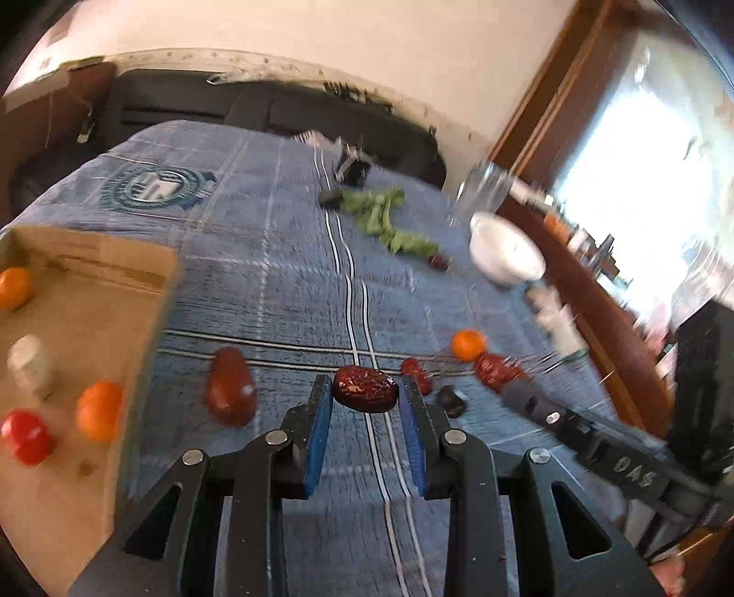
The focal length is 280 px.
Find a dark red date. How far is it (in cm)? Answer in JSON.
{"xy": [364, 389], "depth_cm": 11.2}
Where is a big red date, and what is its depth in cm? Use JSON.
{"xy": [229, 386], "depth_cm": 12.9}
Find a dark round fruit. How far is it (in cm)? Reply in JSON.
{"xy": [451, 400], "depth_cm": 19.4}
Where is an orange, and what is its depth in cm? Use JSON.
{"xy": [467, 345], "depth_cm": 24.7}
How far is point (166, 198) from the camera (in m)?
0.243
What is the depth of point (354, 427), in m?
0.168
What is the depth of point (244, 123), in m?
0.933
